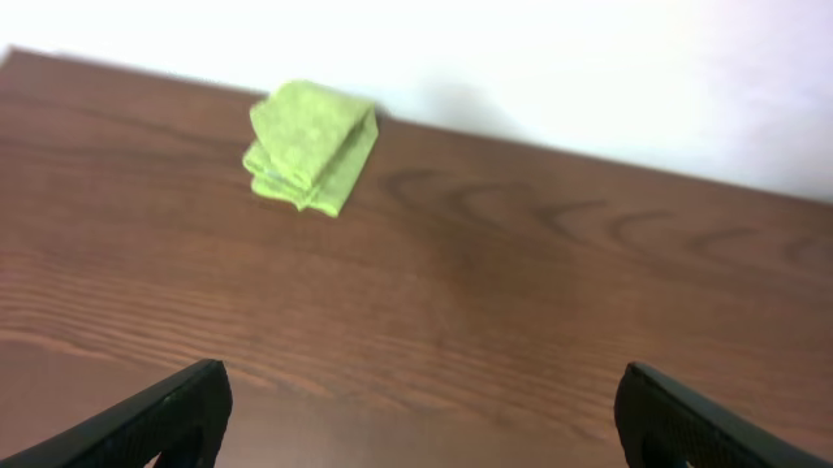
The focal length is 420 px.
> Give the distance from the end effector fingertips to the cloth at column 310, row 164. Report lengths in m. Answer in JSON.
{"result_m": 0.399}
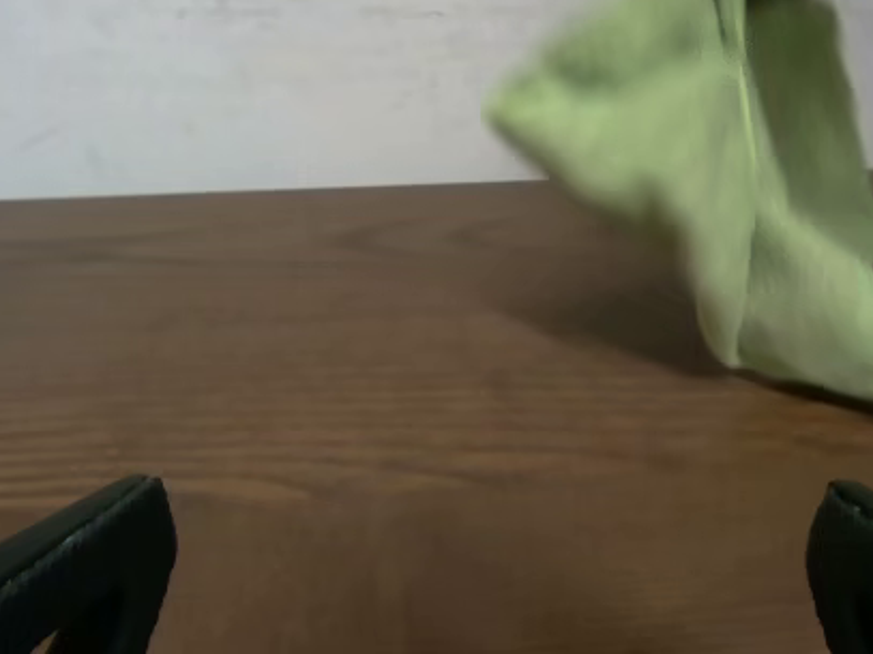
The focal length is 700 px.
> Give the distance from the end effector fingertips to the cloth at column 760, row 204. Report lengths in m. Answer in JSON.
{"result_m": 0.279}
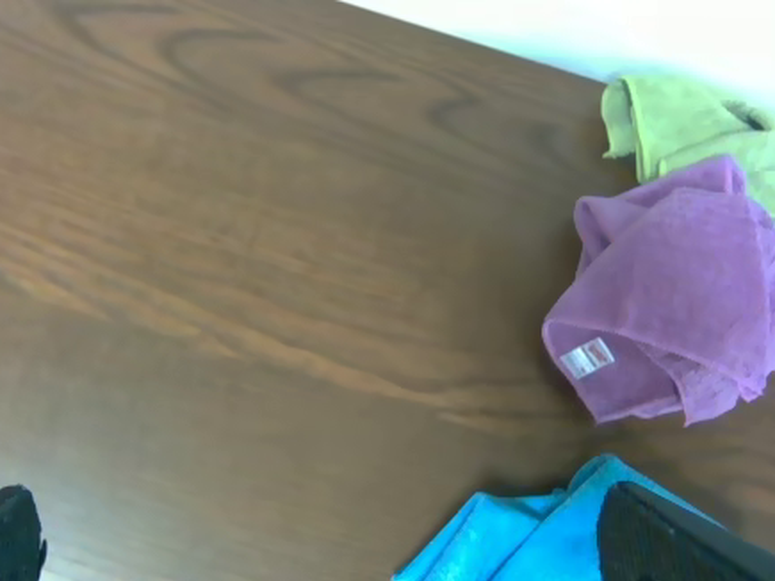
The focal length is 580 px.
> Give the distance from the end effector fingertips to the purple cloth at column 690, row 294. Report lengths in m. Answer in JSON.
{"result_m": 0.408}
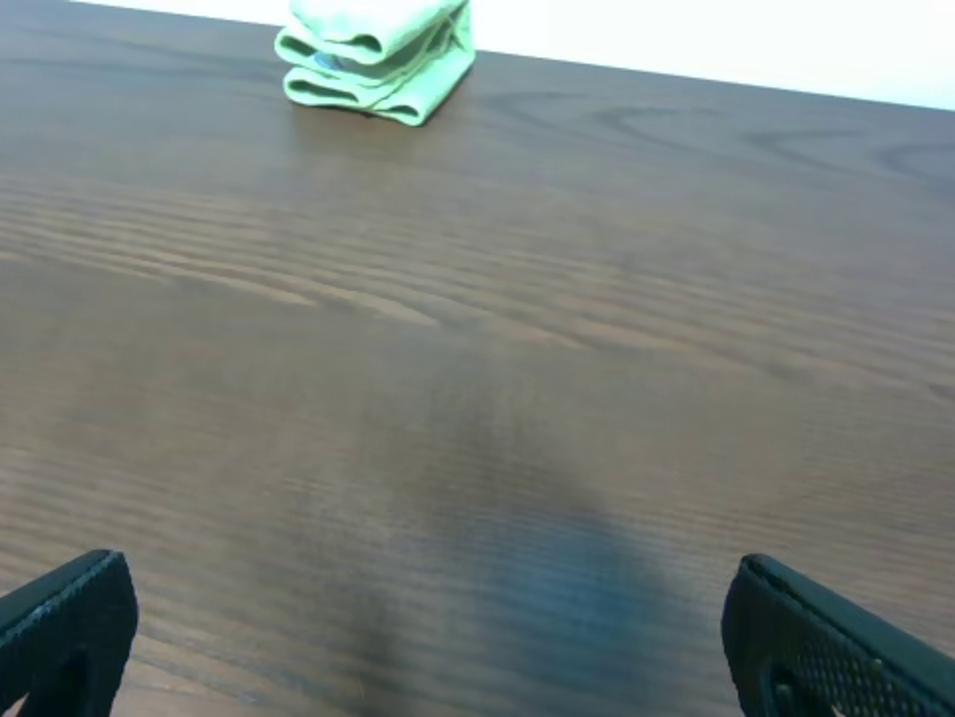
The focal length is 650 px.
> Give the distance from the end effector fingertips to the cloth at column 375, row 56. Report lengths in m. Answer in JSON.
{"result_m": 0.416}
